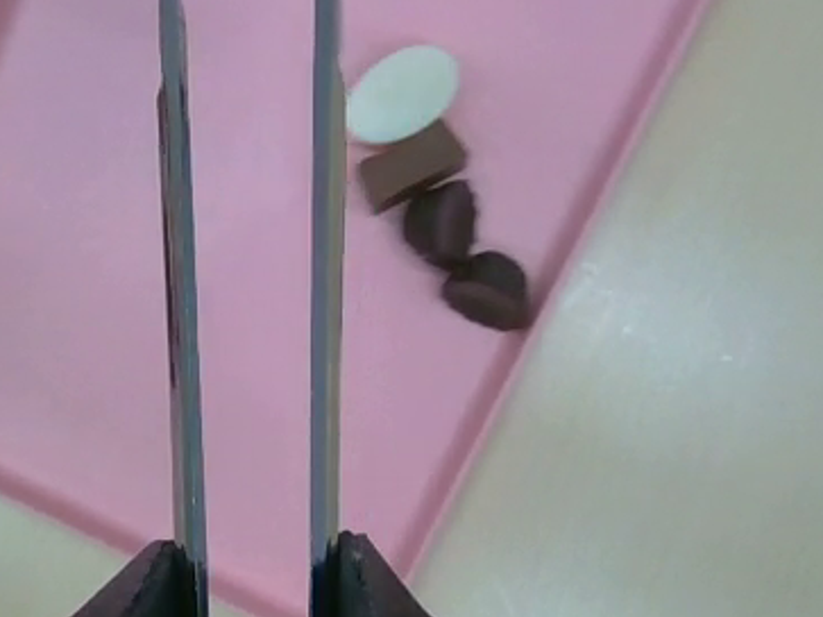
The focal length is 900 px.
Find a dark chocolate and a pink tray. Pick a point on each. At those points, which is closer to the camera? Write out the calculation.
Dark chocolate: at (431, 157), depth ≈ 29.0 cm
Pink tray: at (12, 339), depth ≈ 32.9 cm
Compare the depths: 29.0 < 32.9
Answer: dark chocolate
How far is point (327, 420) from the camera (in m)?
0.323
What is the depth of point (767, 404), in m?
0.315
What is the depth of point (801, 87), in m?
0.300
